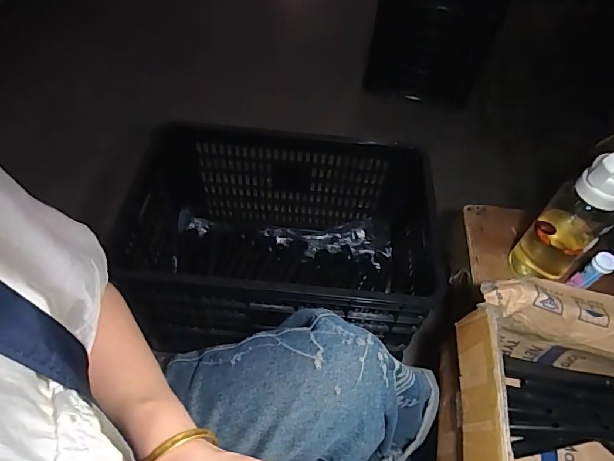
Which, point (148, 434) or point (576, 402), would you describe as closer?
point (148, 434)

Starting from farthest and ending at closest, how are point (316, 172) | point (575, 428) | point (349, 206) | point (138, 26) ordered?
point (138, 26) → point (349, 206) → point (316, 172) → point (575, 428)

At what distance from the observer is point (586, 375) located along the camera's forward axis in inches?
25.92

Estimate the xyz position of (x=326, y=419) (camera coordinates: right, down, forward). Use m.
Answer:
(0.019, 0.183, 0.427)

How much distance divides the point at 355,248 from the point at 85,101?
1384 millimetres

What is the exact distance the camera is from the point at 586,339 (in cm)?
61.2

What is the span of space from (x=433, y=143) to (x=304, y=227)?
2.200ft

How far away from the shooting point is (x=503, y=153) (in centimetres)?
150.3

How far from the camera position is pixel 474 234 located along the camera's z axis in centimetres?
85.1

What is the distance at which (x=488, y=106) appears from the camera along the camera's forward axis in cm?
143.7

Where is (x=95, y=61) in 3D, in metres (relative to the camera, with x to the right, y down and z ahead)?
(-0.839, -0.670, 1.770)

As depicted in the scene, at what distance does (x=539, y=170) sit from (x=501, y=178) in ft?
0.41

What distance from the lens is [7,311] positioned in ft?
0.76

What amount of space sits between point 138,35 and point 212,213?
1.01 m

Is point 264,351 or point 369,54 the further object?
point 369,54

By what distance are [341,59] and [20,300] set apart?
1.44 meters

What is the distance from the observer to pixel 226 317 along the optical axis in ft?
2.56

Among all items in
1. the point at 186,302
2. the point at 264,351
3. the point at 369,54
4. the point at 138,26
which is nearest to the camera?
the point at 264,351

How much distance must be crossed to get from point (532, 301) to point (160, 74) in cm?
161.4

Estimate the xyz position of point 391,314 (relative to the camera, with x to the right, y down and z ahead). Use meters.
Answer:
(0.140, 0.139, 0.733)

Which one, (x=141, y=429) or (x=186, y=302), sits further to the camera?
(x=186, y=302)

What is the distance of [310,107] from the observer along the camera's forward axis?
5.298 ft

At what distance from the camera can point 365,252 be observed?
106.7 cm
